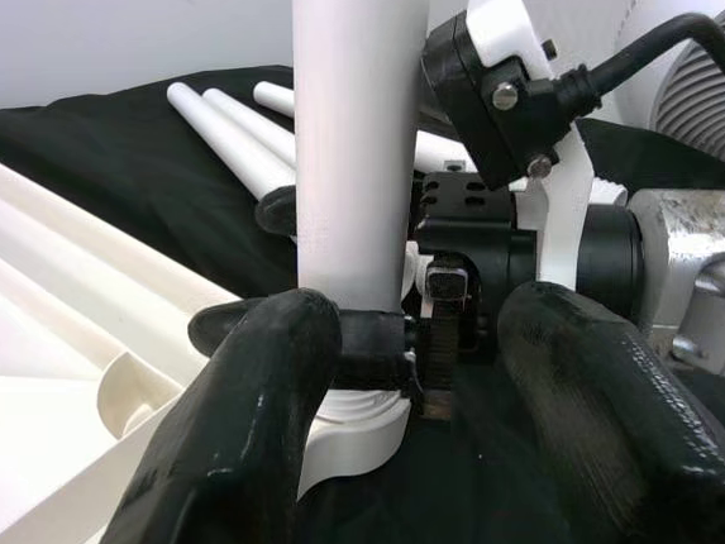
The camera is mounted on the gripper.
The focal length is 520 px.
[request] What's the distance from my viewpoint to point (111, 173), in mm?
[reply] 374 millimeters.
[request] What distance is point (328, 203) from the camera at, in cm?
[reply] Approximately 14.0 centimeters.
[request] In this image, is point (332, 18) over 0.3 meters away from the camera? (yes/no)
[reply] No.
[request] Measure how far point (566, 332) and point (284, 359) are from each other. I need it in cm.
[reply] ~4.1 centimeters
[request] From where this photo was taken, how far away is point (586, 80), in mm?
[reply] Roughly 120 millimeters.
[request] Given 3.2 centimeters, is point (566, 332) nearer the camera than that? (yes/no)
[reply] No.
